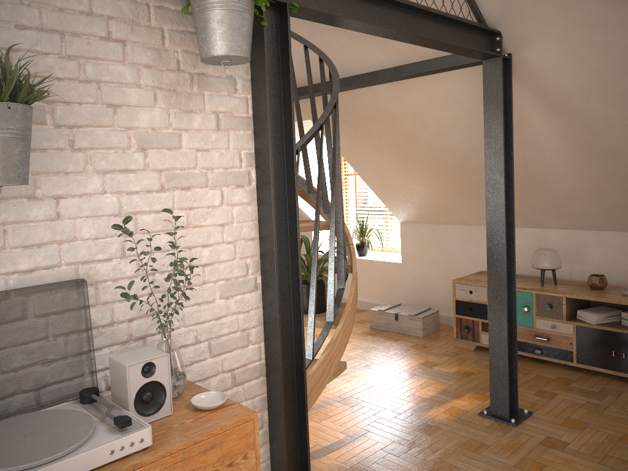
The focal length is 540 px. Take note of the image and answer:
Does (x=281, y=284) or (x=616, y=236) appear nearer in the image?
(x=281, y=284)

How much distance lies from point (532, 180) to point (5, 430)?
4108 millimetres

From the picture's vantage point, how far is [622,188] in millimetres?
4089

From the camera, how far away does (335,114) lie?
9.66 ft

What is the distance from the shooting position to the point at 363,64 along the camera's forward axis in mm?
4178

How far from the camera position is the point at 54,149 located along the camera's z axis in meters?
1.65

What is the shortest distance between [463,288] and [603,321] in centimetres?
117

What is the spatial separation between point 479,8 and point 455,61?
0.44 meters

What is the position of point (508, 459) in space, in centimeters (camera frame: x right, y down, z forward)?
(111, 141, 310)

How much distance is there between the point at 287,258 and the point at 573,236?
3519 millimetres

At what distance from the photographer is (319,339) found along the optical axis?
277 centimetres

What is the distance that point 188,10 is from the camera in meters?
1.96

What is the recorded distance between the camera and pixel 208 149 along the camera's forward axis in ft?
6.66

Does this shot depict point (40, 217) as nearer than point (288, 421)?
Yes

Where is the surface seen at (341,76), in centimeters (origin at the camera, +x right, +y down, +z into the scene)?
(23, -111, 442)

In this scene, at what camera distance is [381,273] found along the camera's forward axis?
6433 mm

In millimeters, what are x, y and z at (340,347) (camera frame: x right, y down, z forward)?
(137, 694, 2793)

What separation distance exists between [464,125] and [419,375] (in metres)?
2.04

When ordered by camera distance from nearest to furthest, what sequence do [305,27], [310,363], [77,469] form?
[77,469] → [310,363] → [305,27]

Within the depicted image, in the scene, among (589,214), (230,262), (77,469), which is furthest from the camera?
(589,214)

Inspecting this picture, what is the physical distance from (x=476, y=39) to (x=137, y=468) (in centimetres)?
292

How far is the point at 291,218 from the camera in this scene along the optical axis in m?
2.24

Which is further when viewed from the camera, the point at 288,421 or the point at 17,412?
the point at 288,421
